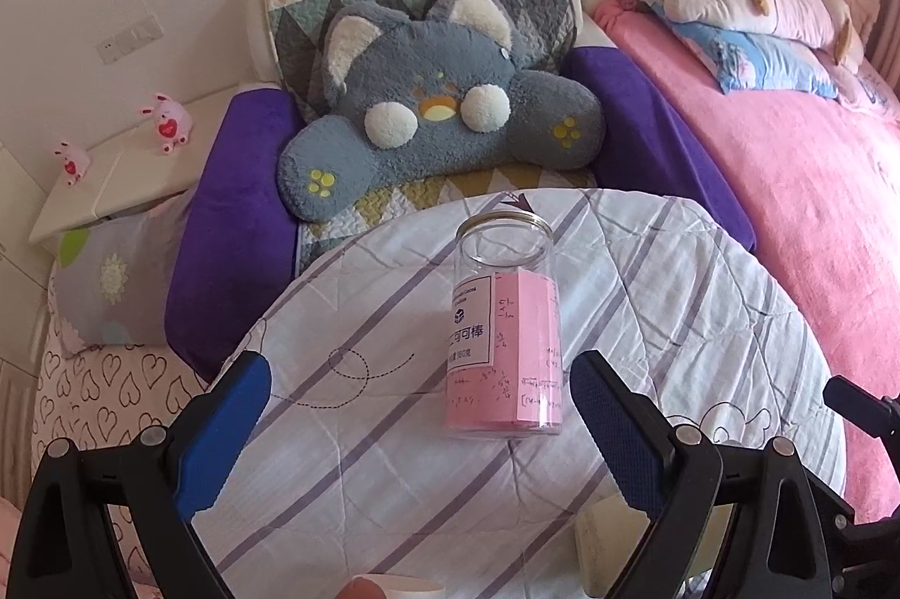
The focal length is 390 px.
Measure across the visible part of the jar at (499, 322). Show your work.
Actual size ~ 6.2 cm
Endpoints: (451, 322), (559, 324)
Size in pixels = sqrt((559 - 451)**2 + (324 - 322)**2) = 108 px
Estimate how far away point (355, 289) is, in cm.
29.2
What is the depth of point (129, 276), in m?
0.719
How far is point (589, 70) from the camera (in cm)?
66.4
